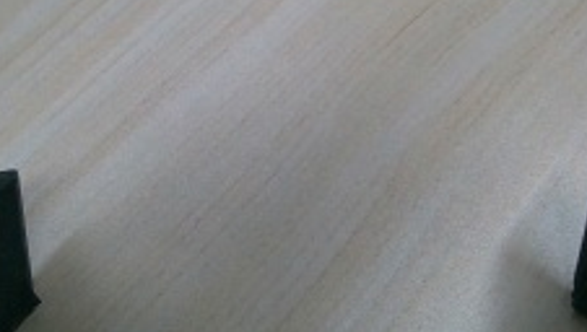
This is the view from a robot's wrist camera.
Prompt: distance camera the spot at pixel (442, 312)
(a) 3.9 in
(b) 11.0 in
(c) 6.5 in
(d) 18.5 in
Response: (a)

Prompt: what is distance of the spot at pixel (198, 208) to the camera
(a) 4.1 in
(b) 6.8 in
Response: (a)

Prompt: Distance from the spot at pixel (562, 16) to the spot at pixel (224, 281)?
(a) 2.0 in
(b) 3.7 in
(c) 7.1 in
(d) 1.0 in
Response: (b)

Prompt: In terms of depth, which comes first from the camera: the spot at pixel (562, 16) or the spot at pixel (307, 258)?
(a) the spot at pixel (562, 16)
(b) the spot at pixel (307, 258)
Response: (b)

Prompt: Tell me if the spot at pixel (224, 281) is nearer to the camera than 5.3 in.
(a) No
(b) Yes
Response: (b)

